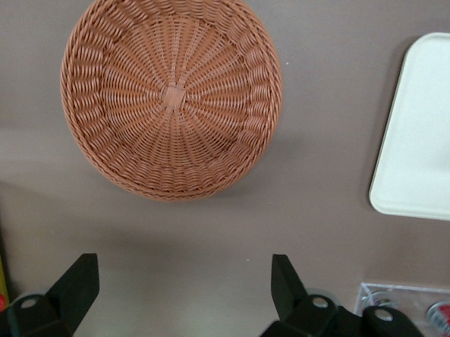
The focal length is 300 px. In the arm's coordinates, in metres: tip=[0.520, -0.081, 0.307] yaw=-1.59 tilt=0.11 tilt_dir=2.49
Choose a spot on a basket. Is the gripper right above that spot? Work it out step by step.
Basket: at (171, 97)
Where the gripper would land: (212, 150)
Offset right in the image ≈ -0.060 m
Offset up in the image ≈ 0.078 m
Image right, in the arm's axes = (cos(yaw), sin(yaw)) = (cos(-1.59), sin(-1.59)) = (-0.019, -1.000)
Image up, in the arm's axes = (-sin(yaw), cos(yaw)) = (1.000, -0.019)
Move = offset right × image right + offset up × image up = -0.060 × (-0.019, -1.000) + 0.078 × (1.000, -0.019) = (0.079, 0.059) m
Target = tip + move = (0.520, -0.081) + (0.079, 0.059) = (0.599, -0.022) m
Length of the move = √(0.079² + 0.059²) = 0.099 m
Lined up (within 0.02 m)? 0.099 ≥ 0.02, so no
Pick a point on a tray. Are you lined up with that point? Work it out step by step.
Tray: at (416, 130)
Where the gripper would land: (212, 150)
Offset right in the image ≈ 0.300 m
Offset up in the image ≈ 0.028 m
Image right, in the arm's axes = (cos(yaw), sin(yaw)) = (cos(-1.59), sin(-1.59)) = (-0.019, -1.000)
Image up, in the arm's axes = (-sin(yaw), cos(yaw)) = (1.000, -0.019)
Move = offset right × image right + offset up × image up = 0.300 × (-0.019, -1.000) + 0.028 × (1.000, -0.019) = (0.022, -0.301) m
Target = tip + move = (0.520, -0.081) + (0.022, -0.301) = (0.542, -0.382) m
Length of the move = √(0.022² + (-0.301)²) = 0.302 m
Lined up (within 0.02 m)? 0.302 ≥ 0.02, so no
